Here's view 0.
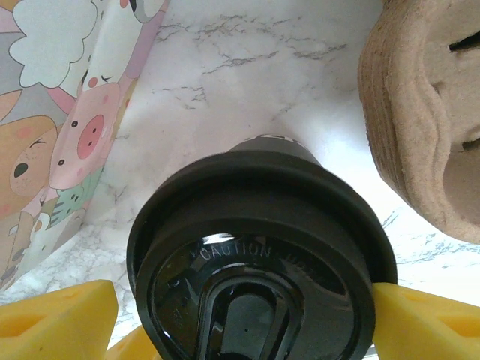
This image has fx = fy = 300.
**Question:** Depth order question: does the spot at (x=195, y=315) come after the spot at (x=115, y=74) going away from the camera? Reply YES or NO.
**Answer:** NO

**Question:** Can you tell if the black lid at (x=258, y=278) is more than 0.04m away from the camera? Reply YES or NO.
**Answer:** YES

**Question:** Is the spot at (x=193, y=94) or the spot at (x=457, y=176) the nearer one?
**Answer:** spot at (x=457, y=176)

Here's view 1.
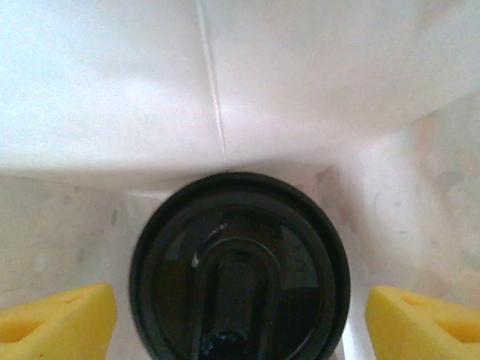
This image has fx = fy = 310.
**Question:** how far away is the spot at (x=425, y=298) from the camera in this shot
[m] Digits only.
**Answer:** 0.079

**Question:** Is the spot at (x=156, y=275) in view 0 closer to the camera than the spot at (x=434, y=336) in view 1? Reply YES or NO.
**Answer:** NO

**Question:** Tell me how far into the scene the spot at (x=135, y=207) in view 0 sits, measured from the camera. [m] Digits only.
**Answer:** 0.221

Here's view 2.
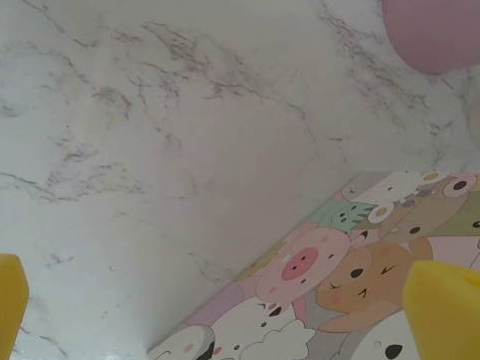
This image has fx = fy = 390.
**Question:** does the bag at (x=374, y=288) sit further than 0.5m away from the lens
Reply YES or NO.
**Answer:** NO

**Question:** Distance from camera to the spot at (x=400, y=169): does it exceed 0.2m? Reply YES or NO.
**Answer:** YES

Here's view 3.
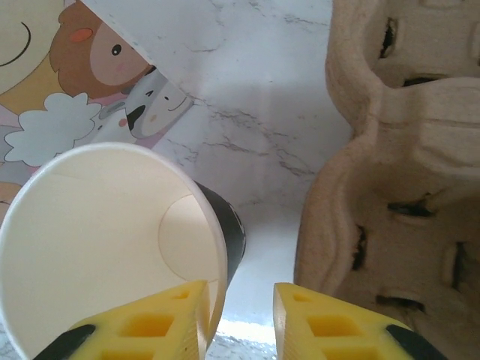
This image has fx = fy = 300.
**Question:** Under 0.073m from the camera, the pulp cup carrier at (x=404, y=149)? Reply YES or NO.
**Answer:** NO

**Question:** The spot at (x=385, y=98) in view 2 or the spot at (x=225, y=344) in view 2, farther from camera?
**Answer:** spot at (x=385, y=98) in view 2

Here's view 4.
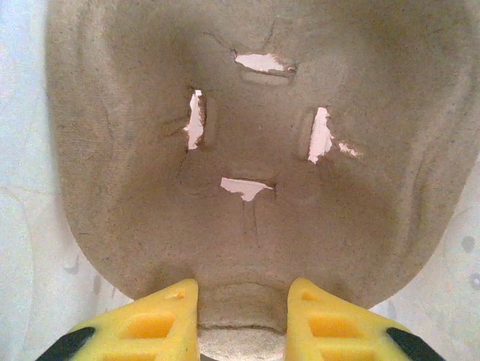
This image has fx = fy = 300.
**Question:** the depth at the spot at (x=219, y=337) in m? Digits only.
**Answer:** 0.080

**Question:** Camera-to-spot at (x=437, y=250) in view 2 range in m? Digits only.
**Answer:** 0.198

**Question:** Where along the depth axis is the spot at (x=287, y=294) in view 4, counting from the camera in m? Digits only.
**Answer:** 0.081

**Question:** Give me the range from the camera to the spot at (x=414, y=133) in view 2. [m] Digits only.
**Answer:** 0.344

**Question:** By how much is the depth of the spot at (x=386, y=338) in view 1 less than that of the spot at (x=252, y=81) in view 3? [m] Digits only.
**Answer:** 0.129

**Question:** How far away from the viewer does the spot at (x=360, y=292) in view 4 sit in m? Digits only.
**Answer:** 0.089

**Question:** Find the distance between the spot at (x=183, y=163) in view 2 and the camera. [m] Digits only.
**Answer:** 0.257

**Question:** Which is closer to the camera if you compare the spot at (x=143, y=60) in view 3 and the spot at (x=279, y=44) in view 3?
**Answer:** spot at (x=143, y=60) in view 3

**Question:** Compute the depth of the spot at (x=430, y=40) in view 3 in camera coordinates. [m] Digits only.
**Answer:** 0.150

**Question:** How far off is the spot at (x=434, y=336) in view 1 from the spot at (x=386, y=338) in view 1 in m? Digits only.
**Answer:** 0.022

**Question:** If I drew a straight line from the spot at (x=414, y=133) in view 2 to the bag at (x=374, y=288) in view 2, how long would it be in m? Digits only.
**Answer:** 0.192

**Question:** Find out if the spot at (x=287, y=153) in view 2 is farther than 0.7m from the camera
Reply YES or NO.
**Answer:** NO

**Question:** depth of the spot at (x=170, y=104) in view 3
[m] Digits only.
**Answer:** 0.197

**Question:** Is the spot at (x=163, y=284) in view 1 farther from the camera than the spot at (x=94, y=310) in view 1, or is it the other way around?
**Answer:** spot at (x=163, y=284) in view 1

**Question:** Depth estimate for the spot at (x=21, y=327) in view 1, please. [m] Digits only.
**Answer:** 0.071

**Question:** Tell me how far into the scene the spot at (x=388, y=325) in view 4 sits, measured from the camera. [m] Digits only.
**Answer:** 0.065

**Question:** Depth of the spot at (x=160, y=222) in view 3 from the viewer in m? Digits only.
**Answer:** 0.205

